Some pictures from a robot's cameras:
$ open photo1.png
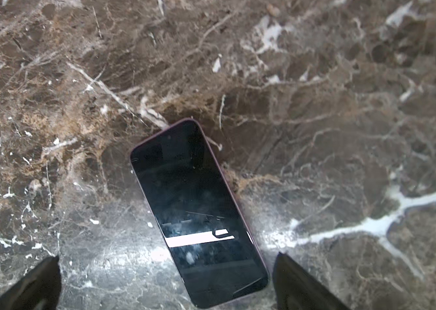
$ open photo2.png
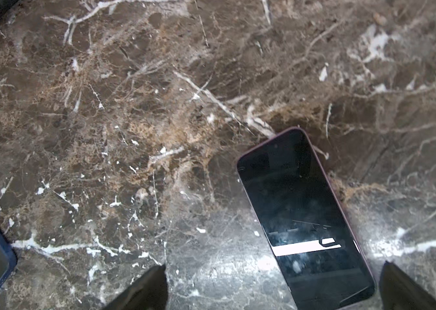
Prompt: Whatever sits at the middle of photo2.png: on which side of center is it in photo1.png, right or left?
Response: Left.

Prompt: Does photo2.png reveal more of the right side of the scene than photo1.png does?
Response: No.

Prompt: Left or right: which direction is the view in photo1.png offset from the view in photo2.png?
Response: Right.

